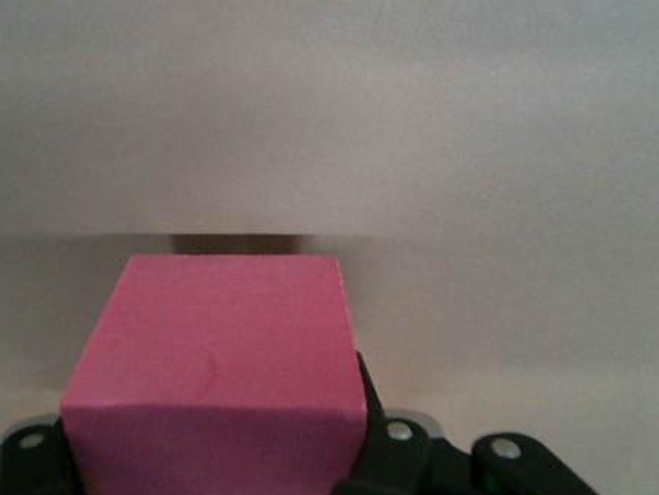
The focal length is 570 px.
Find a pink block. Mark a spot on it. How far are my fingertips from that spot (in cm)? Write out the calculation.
Where the fingertips would meet: pixel (233, 373), depth ≈ 16.4 cm
Pink block: pixel (213, 403), depth ≈ 11.3 cm
Ahead = object depth − fingertip depth = 11.3 − 16.4 = -5.1 cm
Right of the fingertips ≈ -0.1 cm
Down from the fingertips ≈ -1.3 cm
Distance = √(ahead² + right² + down²) = √((-5.1)² + (-0.1)² + (-1.3)²) = 5.3 cm
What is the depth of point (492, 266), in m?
0.18
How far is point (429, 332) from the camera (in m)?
0.20
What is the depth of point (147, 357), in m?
0.13
